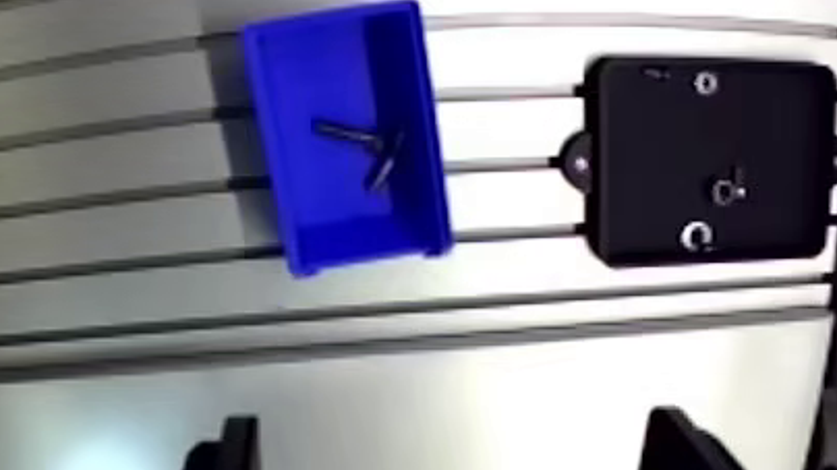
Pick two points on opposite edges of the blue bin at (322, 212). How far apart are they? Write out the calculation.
Actual span ≈ 10.1 cm
Opposite edges: (264, 151), (436, 124)
Span in pixels = √((436 - 264)² + (151 - 124)²) = 174 px
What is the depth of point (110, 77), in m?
0.507
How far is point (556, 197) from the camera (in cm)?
53.4
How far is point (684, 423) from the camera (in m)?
0.153
